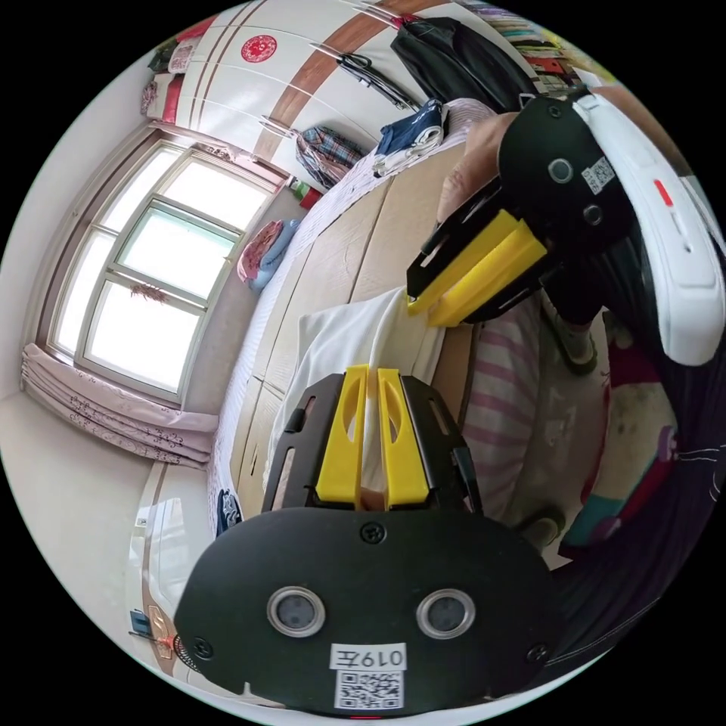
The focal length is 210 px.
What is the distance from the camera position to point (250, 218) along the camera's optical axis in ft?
8.674

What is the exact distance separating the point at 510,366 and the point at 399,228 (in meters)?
0.424

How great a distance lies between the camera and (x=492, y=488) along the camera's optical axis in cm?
28.3

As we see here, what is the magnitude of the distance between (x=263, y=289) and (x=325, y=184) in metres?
1.655

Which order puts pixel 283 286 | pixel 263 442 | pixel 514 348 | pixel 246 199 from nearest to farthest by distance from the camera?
pixel 514 348, pixel 263 442, pixel 283 286, pixel 246 199

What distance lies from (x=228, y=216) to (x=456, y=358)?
3939 mm

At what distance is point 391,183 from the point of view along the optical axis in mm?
609

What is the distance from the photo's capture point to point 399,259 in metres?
0.432

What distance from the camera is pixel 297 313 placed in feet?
2.805

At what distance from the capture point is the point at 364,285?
50.9 centimetres

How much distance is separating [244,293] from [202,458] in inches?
85.94

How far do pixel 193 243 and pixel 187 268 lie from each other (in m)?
0.424

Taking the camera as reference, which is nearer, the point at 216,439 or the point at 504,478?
the point at 504,478

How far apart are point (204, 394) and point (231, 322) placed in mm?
1000

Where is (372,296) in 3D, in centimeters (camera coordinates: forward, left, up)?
(46.2, -1.5, 16.2)

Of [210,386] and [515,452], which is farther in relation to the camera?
[210,386]

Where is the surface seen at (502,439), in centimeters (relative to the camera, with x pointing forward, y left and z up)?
(28.2, -21.4, -10.9)

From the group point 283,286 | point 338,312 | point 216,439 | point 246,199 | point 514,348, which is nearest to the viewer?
point 514,348

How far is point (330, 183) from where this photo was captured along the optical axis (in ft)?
6.983

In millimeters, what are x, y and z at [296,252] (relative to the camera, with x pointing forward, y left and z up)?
(1544, 575, 952)

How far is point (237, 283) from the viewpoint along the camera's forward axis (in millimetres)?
2408

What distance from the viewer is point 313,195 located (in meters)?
2.612
